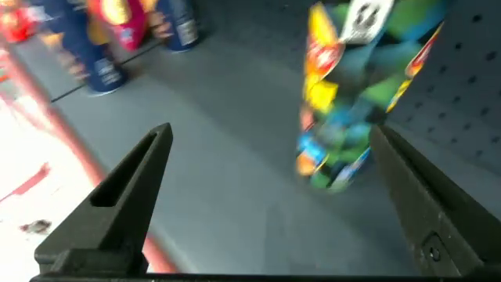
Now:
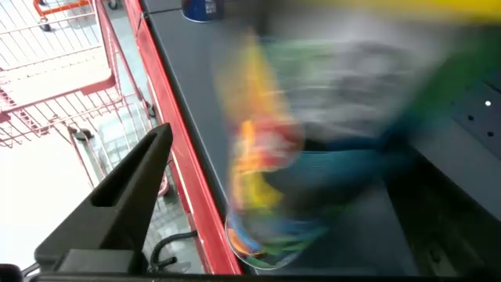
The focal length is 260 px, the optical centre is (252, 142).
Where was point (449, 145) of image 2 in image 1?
hidden
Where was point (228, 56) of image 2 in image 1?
[144, 120]
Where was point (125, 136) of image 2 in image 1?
hidden
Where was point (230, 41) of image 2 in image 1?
[141, 103]
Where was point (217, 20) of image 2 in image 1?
[121, 86]
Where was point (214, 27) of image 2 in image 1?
[121, 94]
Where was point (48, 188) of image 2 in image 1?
out of view
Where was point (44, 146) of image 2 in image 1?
out of view
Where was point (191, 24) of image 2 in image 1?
[97, 100]
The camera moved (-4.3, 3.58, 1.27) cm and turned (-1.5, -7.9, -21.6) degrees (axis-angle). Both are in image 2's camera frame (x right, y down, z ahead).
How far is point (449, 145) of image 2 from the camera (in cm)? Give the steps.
Match in image 1: hidden, so can't triangulate
Depth ≈ 28.8 cm
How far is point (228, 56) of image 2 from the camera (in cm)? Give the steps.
Match in image 1: (144, 120)
Lens distortion: small
Corrected for the turn = (144, 120) rotated by (1.5, 7.9, 21.6) degrees = (199, 84)
Disparity in x = 199 - 228 = -29 px
Pixels from centre = 199 - 252 = -53 px
Depth = (focal length · move right - pixels from centre · move ahead) / disparity = (260 · (-4.3) - (-53) · 1.27) / (-29) = (-1118 - (-67.31)) / (-29) = -1050.69 / (-29) = 36.2 cm
